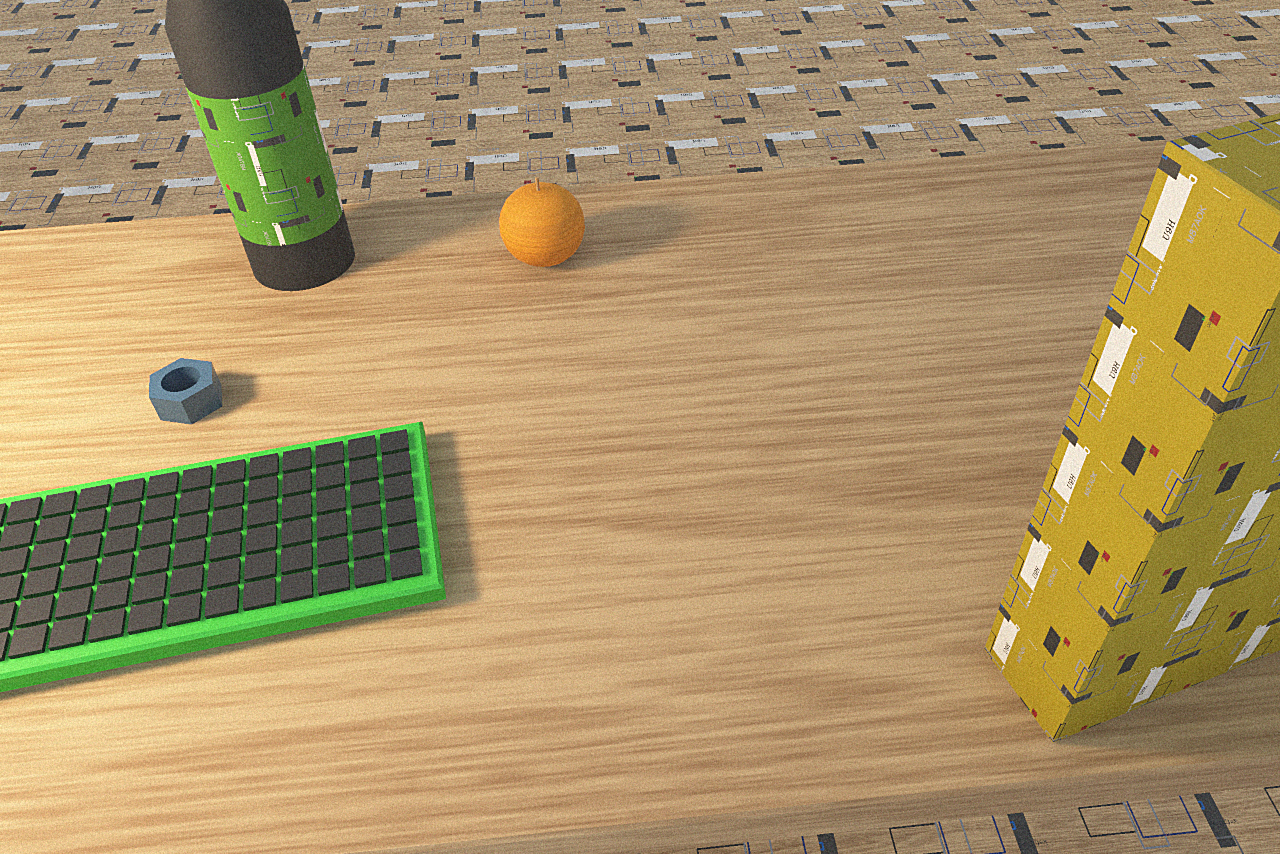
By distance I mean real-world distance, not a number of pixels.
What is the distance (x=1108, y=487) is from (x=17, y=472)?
1.992ft

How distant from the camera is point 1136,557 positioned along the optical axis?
0.39m

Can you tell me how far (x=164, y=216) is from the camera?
6.743 ft

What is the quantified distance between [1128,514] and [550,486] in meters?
0.32

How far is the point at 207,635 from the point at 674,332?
1.142 feet

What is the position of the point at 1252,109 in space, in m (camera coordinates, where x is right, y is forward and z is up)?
(1.323, 2.220, 0.686)

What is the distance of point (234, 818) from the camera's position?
1.531 ft

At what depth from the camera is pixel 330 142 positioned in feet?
7.37

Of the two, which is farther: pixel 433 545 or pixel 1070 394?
pixel 1070 394

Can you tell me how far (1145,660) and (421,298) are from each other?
51.5cm

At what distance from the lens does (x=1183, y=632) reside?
447mm

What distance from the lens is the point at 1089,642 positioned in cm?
43.0

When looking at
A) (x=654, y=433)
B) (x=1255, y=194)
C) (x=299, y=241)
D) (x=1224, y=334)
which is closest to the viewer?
(x=1255, y=194)

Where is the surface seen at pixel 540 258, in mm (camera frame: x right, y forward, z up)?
(-71, 737, 121)

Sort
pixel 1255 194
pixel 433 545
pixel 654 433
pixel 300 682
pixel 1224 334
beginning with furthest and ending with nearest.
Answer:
pixel 654 433
pixel 433 545
pixel 300 682
pixel 1224 334
pixel 1255 194

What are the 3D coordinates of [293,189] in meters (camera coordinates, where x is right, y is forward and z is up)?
(-0.236, 0.699, 0.162)

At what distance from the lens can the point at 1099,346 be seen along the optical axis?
0.37 m

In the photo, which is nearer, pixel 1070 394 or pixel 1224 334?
pixel 1224 334

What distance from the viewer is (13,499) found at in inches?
23.35

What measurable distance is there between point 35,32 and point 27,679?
281.0 cm

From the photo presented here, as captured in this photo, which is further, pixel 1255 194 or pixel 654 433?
pixel 654 433

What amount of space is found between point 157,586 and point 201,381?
0.525ft

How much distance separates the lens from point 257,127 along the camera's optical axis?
66.2 centimetres
